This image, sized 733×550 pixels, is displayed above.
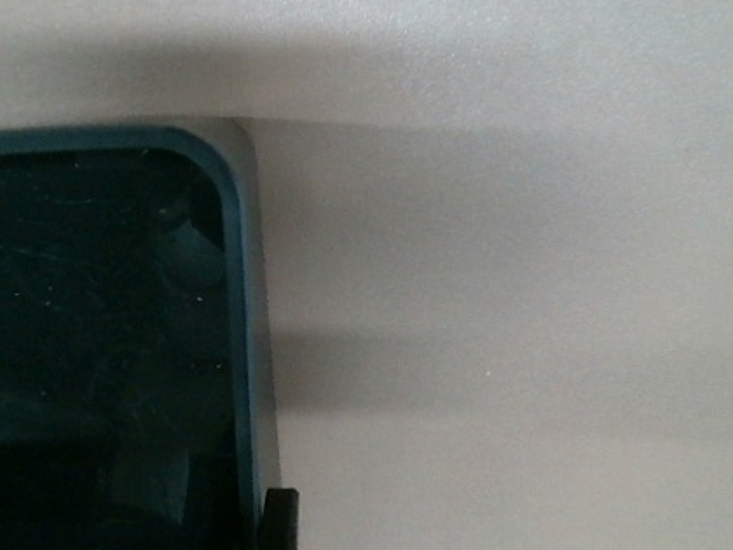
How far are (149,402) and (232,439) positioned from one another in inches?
1.20

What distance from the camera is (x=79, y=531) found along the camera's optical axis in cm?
19.7

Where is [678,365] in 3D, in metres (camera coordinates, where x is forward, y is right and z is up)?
(0.234, 0.103, -0.030)

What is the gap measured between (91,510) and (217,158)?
0.130 m

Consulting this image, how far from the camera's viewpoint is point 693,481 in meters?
0.249

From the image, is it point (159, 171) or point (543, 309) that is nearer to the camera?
point (159, 171)

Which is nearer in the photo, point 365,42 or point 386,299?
point 365,42

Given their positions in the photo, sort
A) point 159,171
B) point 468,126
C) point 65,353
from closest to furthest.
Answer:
point 159,171
point 65,353
point 468,126

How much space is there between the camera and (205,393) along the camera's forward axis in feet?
0.613

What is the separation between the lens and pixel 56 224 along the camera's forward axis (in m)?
0.174

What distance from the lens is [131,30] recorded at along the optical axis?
0.631ft

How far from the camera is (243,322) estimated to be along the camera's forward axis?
131mm

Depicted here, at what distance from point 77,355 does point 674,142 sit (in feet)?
0.617

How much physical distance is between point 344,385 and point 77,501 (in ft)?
0.304

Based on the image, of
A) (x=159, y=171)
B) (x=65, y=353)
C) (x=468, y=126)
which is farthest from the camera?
(x=468, y=126)

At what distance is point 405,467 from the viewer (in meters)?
0.244

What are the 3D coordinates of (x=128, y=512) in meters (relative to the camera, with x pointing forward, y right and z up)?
(0.195, -0.071, -0.071)

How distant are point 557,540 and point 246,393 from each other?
0.547ft

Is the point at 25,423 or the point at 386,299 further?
the point at 386,299

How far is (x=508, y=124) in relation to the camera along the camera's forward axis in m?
0.208

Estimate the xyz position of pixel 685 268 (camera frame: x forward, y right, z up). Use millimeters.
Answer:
(224, 100, 2)

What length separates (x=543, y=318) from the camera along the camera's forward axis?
0.744 ft

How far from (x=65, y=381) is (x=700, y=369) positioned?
0.204 meters
